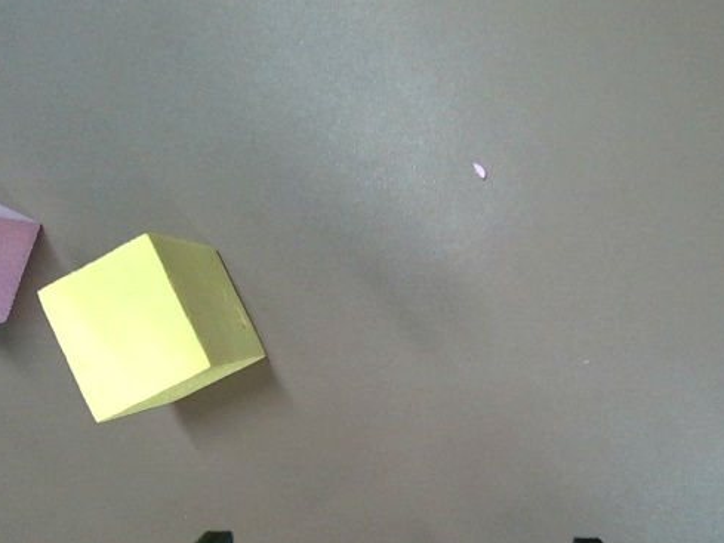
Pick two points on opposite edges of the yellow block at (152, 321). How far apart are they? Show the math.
Real size ≈ 8.1 cm
Endpoints: (68, 362), (232, 283)
Apparent size = sqrt((232 - 68)^2 + (362 - 283)^2) = 182 px
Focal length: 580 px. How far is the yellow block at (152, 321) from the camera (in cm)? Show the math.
Depth = focal length * real size / apparent size = 580 * 8.1 / 182 = 25.8 cm
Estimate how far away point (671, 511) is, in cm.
28.4
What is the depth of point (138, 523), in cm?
31.3
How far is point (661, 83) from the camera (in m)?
0.268
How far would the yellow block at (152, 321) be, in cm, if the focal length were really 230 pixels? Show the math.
Depth = focal length * real size / apparent size = 230 * 8.1 / 182 = 10.2 cm
